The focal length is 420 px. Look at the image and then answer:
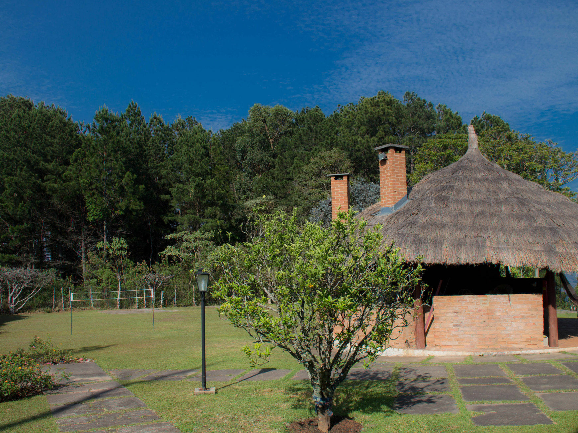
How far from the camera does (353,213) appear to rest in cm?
467

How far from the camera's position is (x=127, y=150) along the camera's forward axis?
1218 inches

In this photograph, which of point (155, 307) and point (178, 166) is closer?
point (155, 307)

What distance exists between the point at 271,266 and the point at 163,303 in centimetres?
2304

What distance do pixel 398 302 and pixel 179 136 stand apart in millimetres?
38136

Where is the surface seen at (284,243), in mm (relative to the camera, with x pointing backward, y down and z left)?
(-4434, 280, 53)

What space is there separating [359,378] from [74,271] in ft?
95.0

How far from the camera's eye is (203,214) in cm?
3073

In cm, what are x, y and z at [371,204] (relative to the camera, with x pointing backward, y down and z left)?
(-2687, -79, -521)

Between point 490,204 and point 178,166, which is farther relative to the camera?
point 178,166

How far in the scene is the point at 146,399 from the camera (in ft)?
19.5

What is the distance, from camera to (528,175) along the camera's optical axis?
2186 centimetres

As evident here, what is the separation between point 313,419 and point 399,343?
4628mm

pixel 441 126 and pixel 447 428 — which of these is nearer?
pixel 447 428

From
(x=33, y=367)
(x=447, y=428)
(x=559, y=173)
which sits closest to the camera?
(x=447, y=428)

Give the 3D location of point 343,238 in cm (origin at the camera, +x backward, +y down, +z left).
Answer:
(-457, 23, -59)

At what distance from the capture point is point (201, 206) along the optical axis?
30.7 m

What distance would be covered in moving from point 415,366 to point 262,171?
110ft

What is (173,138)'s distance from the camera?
3882 centimetres

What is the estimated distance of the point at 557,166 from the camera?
2159 cm

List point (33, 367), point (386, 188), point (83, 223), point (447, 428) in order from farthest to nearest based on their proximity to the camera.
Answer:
point (83, 223)
point (386, 188)
point (33, 367)
point (447, 428)

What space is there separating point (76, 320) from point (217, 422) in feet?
50.7

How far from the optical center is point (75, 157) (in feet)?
94.0
